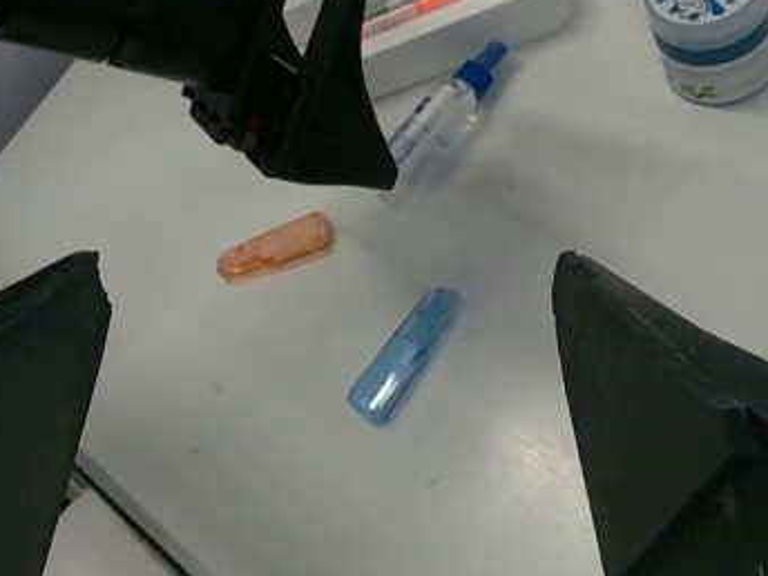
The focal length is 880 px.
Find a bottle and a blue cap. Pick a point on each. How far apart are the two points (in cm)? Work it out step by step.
Bottle: at (427, 139), depth ≈ 55.5 cm
Blue cap: at (478, 72), depth ≈ 56.4 cm
Offset in the image plane ≈ 5.5 cm
Depth offset = 56.4 - 55.5 = 0.9 cm
Total distance = √(offset in the image plane² + depth offset²) = √(5.5² + 0.9²) = 5.6 cm
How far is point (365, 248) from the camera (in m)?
0.559
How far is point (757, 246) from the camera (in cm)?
44.3
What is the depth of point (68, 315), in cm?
13.1
